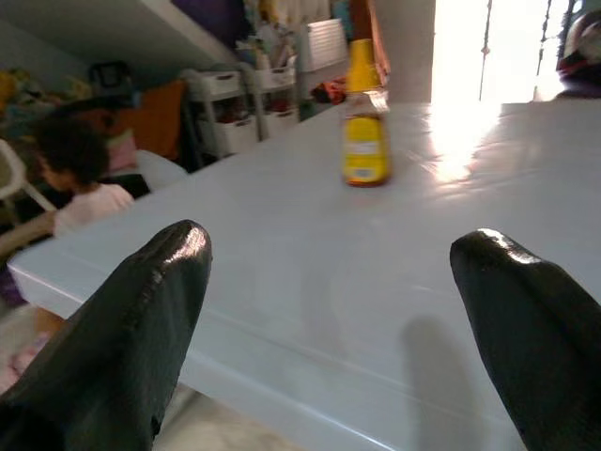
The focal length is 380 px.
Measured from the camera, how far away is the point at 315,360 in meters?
0.220

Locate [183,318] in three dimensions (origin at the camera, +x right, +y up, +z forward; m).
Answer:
(-0.026, -0.022, 0.085)

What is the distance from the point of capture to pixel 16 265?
1.249 feet

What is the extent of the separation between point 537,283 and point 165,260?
0.073m

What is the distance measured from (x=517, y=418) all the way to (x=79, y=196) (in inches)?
50.94

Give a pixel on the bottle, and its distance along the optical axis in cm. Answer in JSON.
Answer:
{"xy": [364, 128], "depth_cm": 42.5}

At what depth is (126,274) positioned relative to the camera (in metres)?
0.072

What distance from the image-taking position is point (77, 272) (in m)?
0.349

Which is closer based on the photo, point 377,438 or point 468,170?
point 377,438

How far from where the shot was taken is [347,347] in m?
0.226

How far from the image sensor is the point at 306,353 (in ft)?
0.739

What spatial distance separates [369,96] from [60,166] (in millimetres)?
1031

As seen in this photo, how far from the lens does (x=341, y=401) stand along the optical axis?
196mm

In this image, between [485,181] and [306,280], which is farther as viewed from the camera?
[485,181]

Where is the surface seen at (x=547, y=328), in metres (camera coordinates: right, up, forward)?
(0.043, -0.019, 0.067)

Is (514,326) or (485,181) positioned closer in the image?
(514,326)

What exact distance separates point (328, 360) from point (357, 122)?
28.4cm

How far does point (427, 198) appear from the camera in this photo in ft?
1.319
